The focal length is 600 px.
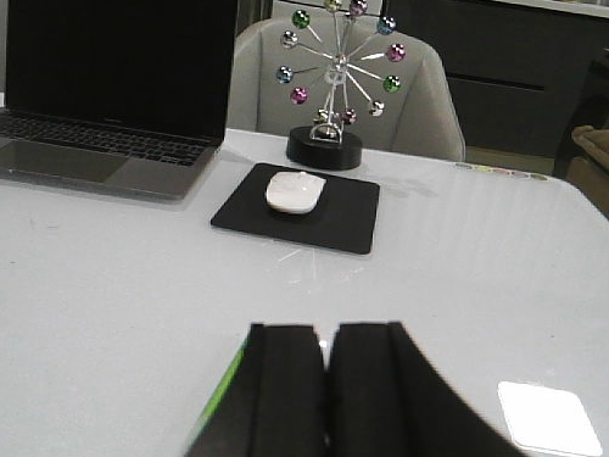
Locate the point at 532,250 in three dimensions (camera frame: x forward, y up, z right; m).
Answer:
(0.653, -0.024, 0.249)

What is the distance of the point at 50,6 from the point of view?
0.783 metres

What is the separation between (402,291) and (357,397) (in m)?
0.447

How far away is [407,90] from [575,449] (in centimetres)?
73.3

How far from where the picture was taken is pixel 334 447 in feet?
0.286

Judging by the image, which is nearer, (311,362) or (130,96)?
(311,362)

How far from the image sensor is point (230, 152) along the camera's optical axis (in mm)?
808

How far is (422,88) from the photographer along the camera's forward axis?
999 millimetres

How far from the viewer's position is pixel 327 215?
2.159 ft

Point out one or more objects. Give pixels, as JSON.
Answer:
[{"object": "thin green strip", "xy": [232, 373]}]

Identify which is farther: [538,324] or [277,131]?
[277,131]

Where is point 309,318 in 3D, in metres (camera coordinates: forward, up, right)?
(0.477, -0.071, 0.004)

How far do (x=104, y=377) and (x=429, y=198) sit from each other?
486 mm

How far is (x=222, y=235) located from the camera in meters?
0.587

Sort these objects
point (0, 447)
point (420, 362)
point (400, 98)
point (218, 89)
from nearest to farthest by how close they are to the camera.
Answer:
point (420, 362), point (0, 447), point (218, 89), point (400, 98)

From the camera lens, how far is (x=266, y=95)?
1.047m

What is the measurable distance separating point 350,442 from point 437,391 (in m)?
0.016

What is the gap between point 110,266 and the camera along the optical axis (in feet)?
1.670
